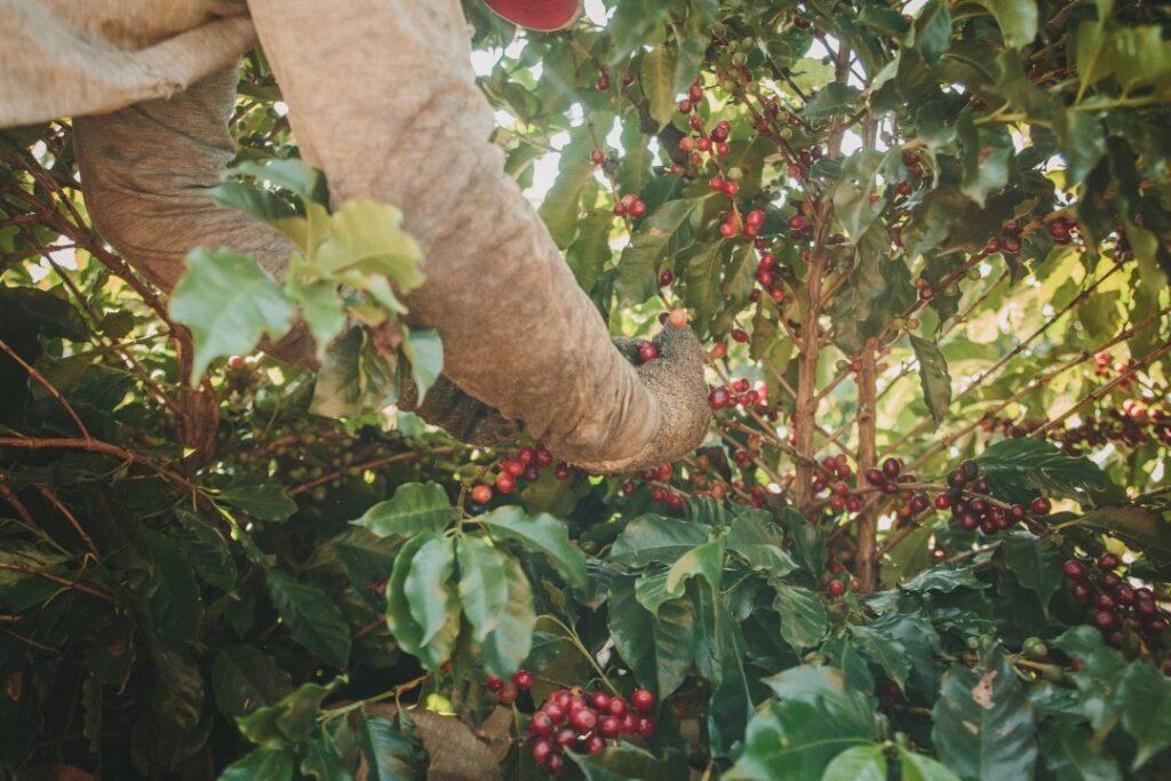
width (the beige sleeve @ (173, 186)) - 4.8 in
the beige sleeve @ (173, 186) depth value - 45.2 in
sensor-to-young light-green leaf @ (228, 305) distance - 35.0 in
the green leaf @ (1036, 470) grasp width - 2.1 in
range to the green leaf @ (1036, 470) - 52.6 in
